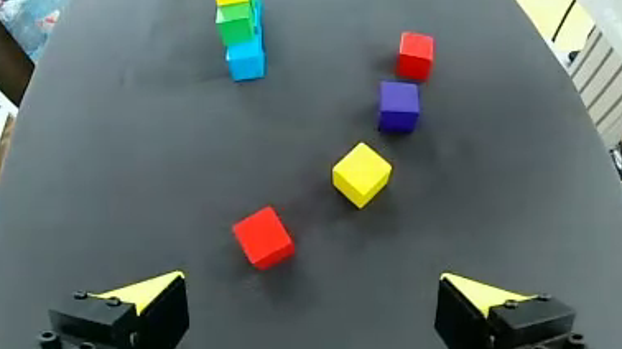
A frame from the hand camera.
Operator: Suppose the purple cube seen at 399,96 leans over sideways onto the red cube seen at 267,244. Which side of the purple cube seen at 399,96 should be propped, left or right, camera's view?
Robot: left
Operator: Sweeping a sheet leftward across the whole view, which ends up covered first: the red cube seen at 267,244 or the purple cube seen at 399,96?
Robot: the purple cube
